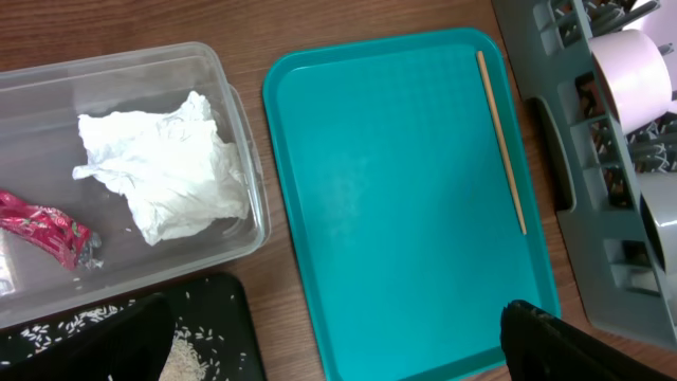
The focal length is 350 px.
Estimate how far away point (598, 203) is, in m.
0.396
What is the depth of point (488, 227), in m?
0.433
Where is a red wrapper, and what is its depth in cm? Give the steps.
Pixel: (48, 229)
Opposite edges: (37, 246), (58, 210)
Size in the image = sqrt((58 - 37)^2 + (246 - 210)^2) = 42 px
Real size: about 3.9 cm
Distance from the camera = focal length * real size / size in the image = 350 * 3.9 / 42 = 32.5 cm
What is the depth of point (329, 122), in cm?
40.6
